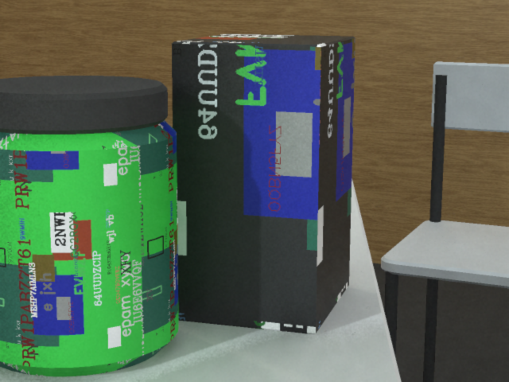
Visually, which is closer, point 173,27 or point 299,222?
point 299,222

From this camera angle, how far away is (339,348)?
16.33 inches

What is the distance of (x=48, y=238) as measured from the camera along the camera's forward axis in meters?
0.367

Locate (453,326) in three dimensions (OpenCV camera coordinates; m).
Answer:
(0.615, 0.418, 3.076)

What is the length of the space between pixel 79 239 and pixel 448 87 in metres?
2.108

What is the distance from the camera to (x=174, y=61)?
425mm

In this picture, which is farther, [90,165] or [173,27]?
[173,27]

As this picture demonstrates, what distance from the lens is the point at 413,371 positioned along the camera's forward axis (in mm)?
2720

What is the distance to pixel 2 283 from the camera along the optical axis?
1.231 feet

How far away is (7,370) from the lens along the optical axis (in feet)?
1.280

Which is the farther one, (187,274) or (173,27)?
(173,27)

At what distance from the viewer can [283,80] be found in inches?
16.25

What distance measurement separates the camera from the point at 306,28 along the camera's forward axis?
371.0cm

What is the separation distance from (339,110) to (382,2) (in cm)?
322.0

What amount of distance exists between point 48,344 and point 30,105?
0.090 metres

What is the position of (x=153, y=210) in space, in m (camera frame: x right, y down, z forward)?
(-0.039, 0.008, 0.384)

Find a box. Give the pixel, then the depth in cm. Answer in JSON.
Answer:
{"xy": [263, 177], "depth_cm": 42.3}

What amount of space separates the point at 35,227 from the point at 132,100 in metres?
0.059
